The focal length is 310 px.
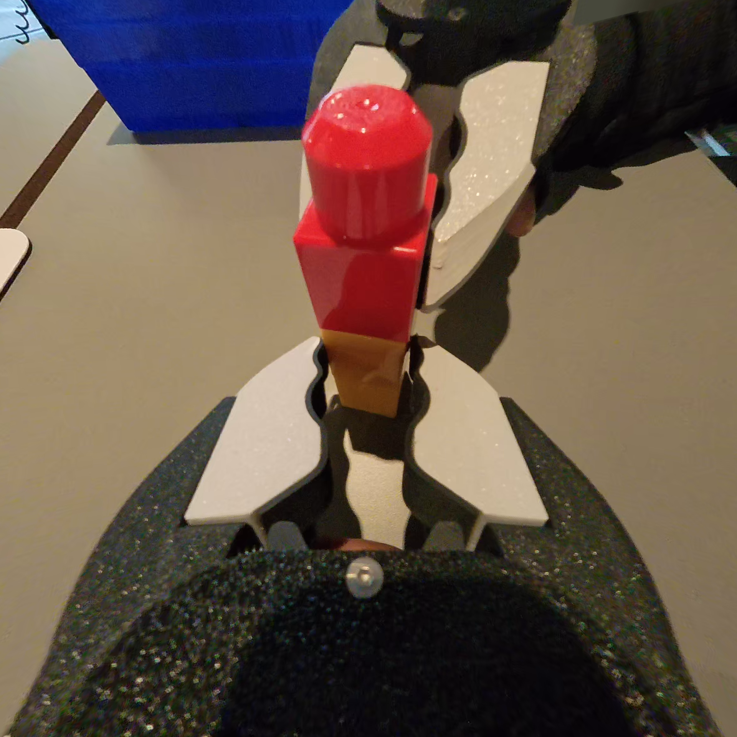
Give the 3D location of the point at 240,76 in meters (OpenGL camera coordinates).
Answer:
(-0.112, 0.256, -0.270)

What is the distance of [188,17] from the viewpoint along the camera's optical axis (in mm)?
235

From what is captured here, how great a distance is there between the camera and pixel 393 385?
134 mm

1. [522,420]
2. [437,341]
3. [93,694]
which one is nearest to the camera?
[93,694]

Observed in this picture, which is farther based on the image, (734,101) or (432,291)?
(734,101)

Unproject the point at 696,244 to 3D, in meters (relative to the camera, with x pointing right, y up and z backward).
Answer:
(0.236, 0.089, -0.222)

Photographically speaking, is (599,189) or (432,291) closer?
(432,291)

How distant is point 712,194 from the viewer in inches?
9.70

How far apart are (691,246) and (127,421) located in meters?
0.39

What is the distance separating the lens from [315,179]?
6.5 centimetres

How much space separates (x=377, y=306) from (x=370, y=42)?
0.11 metres

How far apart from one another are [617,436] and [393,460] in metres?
0.12

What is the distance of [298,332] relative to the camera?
19.7cm

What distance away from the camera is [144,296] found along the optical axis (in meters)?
0.21

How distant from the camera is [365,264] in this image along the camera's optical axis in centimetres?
7.6

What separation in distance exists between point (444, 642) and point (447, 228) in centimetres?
9.9

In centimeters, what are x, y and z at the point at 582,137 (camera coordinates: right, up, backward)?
(16.7, 18.0, -24.2)

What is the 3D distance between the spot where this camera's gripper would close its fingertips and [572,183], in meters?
0.25

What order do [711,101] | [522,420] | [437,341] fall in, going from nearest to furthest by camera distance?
[522,420] < [437,341] < [711,101]

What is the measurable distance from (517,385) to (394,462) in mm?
83

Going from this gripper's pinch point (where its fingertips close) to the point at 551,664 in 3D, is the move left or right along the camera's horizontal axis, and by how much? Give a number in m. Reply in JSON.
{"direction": "right", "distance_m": 0.025}

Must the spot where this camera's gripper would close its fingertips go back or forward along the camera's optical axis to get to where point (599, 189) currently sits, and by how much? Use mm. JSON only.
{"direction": "forward", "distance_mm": 109}

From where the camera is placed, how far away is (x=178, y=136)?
0.31 metres

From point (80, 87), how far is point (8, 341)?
0.37 meters

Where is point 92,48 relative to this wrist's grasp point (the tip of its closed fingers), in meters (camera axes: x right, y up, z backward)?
(-0.224, 0.250, -0.107)

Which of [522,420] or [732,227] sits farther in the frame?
[732,227]

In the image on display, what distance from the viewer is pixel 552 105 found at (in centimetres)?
10.2
